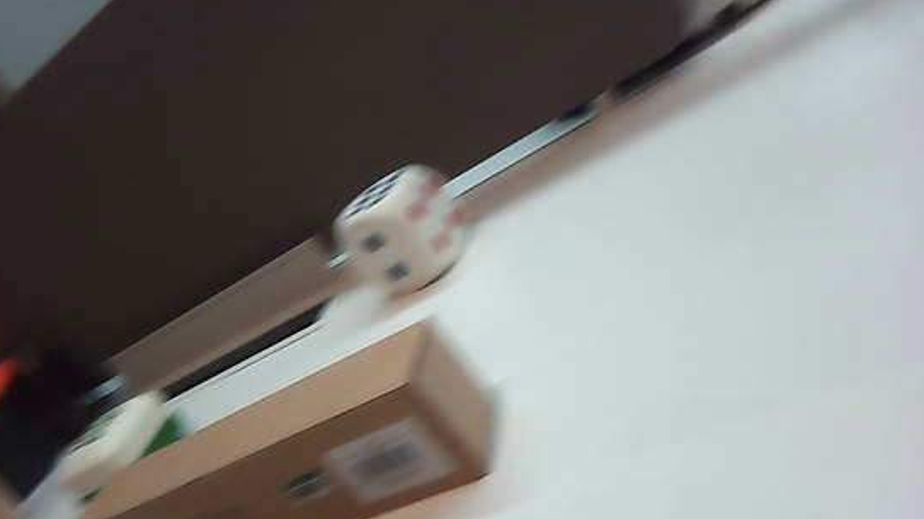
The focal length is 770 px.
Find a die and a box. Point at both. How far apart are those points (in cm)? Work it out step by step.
Die: pixel (402, 230), depth ≈ 61.7 cm
Box: pixel (378, 433), depth ≈ 38.9 cm
Offset across the image ≈ 13.7 cm
Depth offset = 61.7 - 38.9 = 22.8 cm
Straight-line distance = √(offset across the image² + depth offset²) = √(13.7² + 22.8²) = 26.6 cm
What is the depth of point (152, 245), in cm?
90.0
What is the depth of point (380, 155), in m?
0.77
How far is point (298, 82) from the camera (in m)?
0.74
